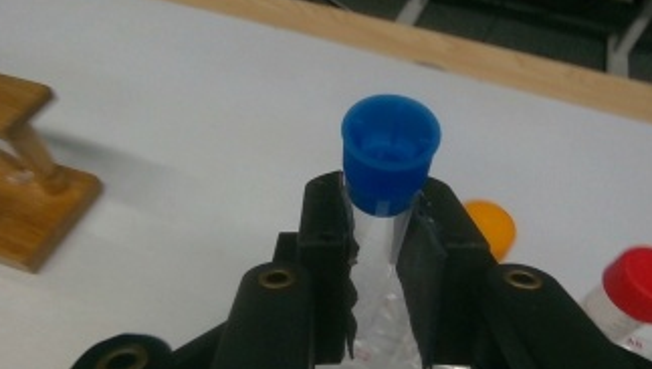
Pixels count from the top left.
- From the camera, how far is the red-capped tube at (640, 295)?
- 0.121 m.
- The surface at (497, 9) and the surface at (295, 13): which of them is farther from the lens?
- The surface at (497, 9).
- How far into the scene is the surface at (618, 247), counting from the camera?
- 0.282 m.
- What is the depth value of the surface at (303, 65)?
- 0.394 m.
